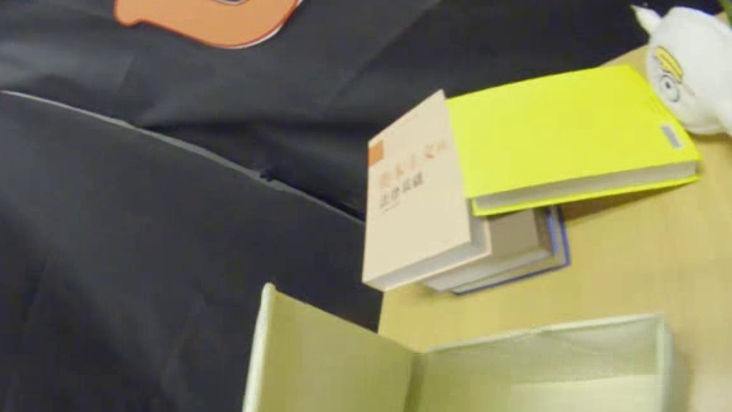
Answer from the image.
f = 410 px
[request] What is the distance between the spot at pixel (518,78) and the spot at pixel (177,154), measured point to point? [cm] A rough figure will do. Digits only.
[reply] 70
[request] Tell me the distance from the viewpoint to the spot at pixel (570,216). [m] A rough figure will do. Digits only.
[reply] 0.47
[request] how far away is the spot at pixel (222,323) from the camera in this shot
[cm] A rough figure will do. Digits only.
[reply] 80
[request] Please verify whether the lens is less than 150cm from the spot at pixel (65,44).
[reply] yes
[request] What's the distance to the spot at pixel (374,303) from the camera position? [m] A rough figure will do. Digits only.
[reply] 0.96
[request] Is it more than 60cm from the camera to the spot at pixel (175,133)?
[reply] yes
